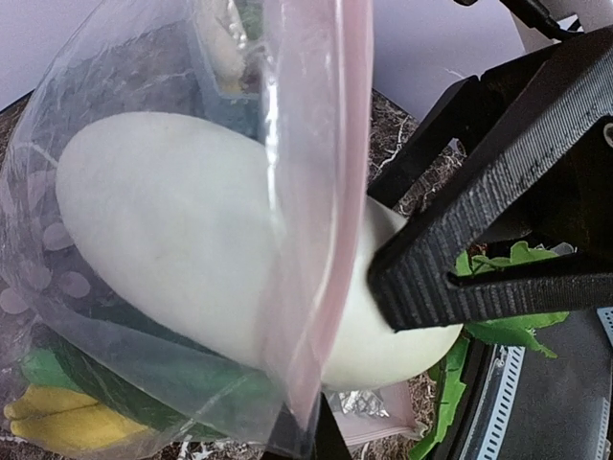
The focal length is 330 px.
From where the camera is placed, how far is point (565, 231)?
90mm

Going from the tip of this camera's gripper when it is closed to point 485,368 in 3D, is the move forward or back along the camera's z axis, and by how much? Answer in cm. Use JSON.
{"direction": "forward", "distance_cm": 27.1}

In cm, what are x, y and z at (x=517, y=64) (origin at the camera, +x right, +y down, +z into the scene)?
(6.9, -5.3, 7.9)

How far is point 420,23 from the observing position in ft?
1.716

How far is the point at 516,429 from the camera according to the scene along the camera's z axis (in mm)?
329

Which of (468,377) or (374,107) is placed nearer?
(468,377)

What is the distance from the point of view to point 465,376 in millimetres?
350

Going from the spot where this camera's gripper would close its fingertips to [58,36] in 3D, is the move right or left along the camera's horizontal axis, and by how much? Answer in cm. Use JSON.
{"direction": "left", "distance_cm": 37.6}

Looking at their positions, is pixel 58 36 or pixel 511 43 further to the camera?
pixel 511 43

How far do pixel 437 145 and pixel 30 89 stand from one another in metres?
0.571

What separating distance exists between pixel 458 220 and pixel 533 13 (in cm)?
8.9

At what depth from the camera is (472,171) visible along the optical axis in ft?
0.187

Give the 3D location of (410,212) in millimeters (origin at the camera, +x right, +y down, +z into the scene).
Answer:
(162, -27, 457)

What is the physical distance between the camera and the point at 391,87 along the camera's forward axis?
0.654m

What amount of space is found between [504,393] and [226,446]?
14.39 inches

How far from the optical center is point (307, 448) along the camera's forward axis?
64mm

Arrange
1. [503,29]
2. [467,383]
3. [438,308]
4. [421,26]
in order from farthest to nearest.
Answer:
[421,26] > [503,29] > [467,383] > [438,308]

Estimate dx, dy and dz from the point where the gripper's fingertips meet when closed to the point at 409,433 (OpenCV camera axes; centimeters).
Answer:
(11.8, 16.4, 20.2)

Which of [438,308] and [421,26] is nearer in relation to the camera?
[438,308]

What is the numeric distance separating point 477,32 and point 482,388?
0.599 m

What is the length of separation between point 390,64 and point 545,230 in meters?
0.631

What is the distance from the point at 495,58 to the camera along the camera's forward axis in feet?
1.604

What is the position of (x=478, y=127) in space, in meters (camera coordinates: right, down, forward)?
(0.066, -0.038, 0.103)

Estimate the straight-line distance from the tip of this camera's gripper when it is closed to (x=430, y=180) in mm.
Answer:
491

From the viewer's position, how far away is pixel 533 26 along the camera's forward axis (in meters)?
0.078

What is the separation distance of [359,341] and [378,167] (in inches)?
17.45

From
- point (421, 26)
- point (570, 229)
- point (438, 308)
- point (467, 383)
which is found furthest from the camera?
point (421, 26)
